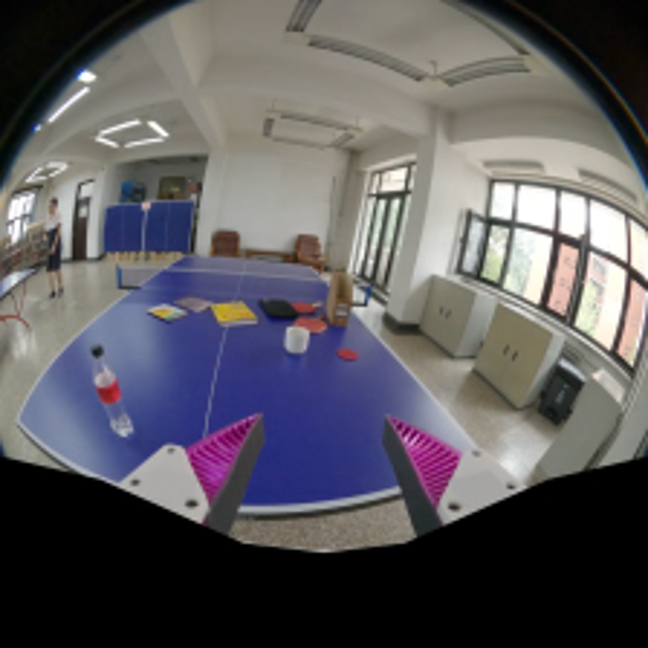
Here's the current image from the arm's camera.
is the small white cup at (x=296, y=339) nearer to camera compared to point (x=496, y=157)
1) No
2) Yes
2

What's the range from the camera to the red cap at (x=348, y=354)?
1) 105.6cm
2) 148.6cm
1

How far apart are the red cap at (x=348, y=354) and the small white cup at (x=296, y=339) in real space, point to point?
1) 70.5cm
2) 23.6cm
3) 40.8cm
2

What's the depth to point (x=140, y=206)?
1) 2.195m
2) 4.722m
2

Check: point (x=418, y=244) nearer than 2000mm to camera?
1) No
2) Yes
1

